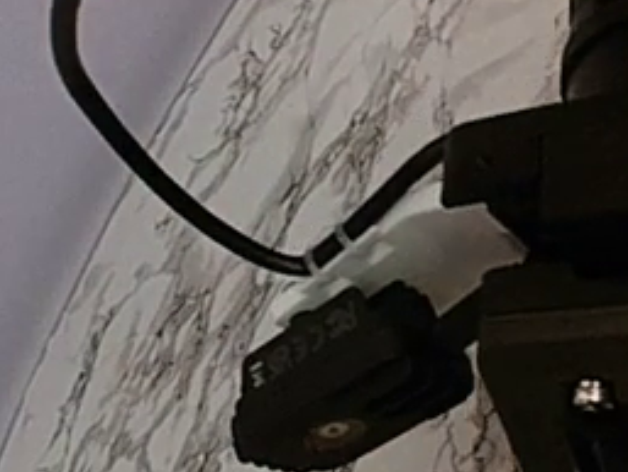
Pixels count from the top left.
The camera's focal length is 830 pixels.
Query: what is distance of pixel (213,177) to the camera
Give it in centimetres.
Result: ~54.4 centimetres
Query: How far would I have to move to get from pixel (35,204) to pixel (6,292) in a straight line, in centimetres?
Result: ~7.0 centimetres
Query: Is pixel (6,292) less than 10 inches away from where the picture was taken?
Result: Nope
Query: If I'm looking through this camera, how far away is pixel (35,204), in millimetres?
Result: ~615 millimetres
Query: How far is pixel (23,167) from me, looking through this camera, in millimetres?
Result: ~608 millimetres
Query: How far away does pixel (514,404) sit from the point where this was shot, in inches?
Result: ~5.1 inches
